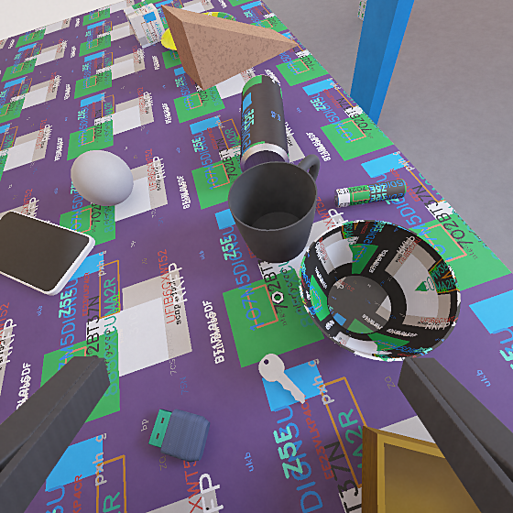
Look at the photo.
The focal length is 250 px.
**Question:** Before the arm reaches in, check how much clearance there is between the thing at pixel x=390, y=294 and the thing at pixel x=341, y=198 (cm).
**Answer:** 6

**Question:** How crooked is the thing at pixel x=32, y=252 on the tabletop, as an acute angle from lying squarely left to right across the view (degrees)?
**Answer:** 22

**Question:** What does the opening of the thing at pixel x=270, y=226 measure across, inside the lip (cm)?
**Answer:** 7

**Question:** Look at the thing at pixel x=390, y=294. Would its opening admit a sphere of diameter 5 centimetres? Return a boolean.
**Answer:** True

